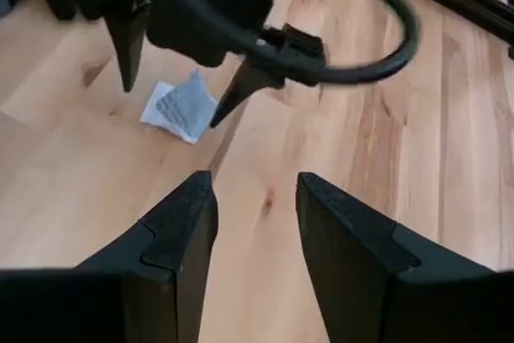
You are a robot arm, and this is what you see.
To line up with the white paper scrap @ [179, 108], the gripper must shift left.
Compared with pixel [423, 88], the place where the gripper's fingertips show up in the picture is lower.
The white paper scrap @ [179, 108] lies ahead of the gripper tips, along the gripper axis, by 24 cm.
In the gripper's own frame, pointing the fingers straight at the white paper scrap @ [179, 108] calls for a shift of 5 cm left and 5 cm down.
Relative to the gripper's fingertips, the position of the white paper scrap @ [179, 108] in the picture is higher.
